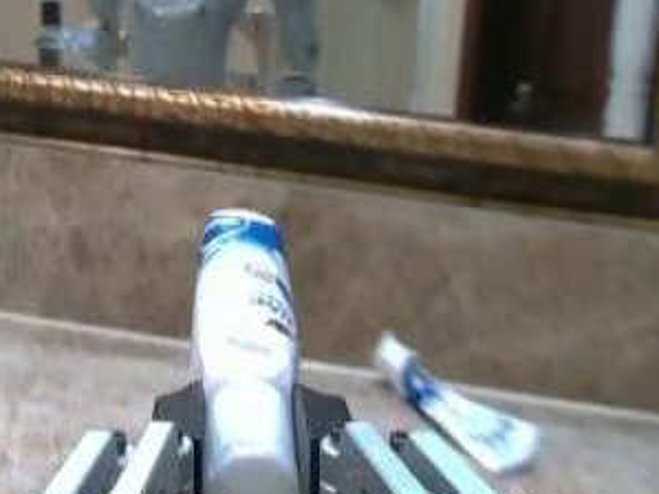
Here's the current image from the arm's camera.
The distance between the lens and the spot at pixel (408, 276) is 67cm.
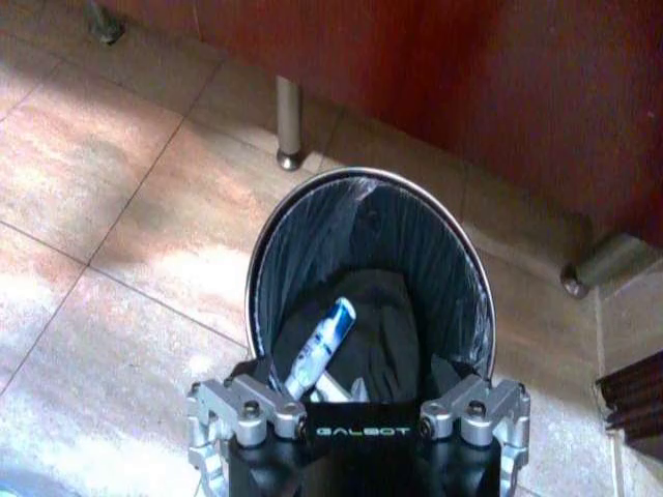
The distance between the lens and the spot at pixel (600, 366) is 62cm.
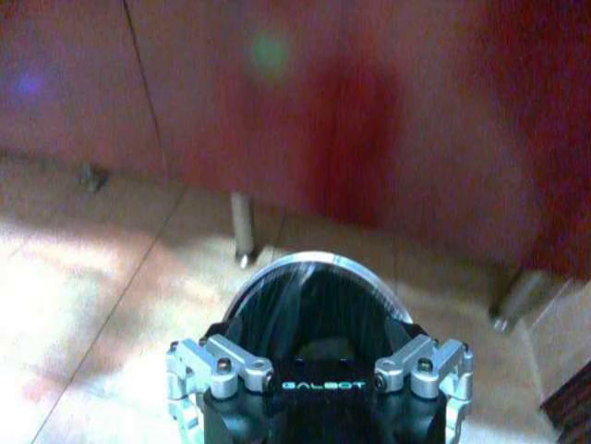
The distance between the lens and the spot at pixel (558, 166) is 43cm.
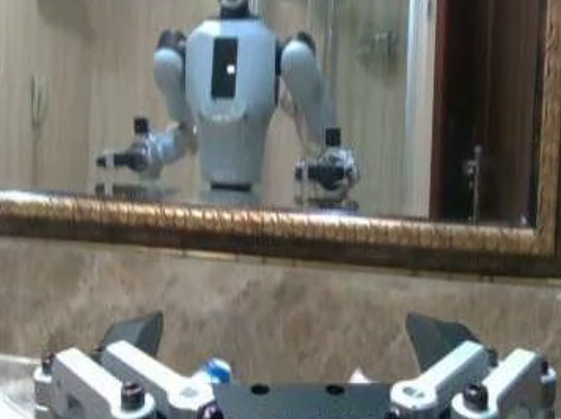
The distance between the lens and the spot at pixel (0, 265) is 71cm.
